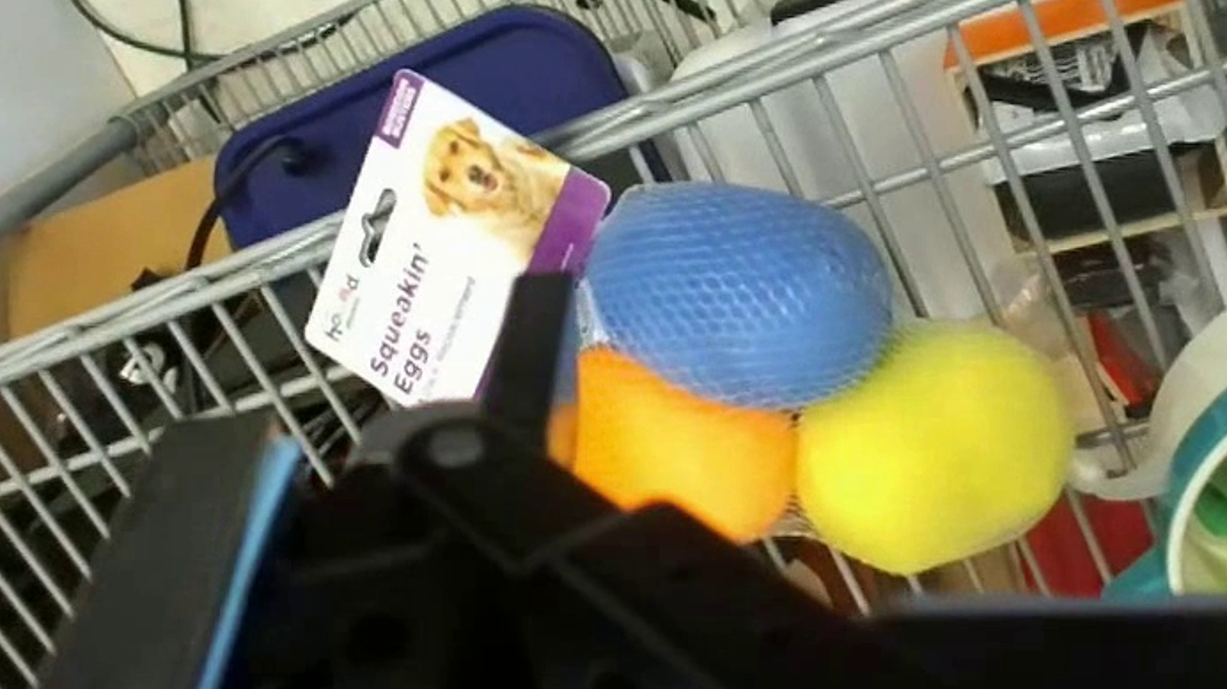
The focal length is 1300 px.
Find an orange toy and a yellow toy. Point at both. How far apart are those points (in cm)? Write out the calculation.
Orange toy: pixel (697, 454), depth ≈ 35.7 cm
Yellow toy: pixel (935, 449), depth ≈ 34.6 cm
Gap across the image ≈ 6.3 cm
Depth gap = 35.7 - 34.6 = 1.1 cm
Distance = sqrt(gap across the image^2 + depth gap^2) = sqrt(6.3^2 + 1.1^2) = 6.4 cm
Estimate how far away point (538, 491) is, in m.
0.108
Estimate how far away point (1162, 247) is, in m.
0.778
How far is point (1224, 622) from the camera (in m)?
0.095
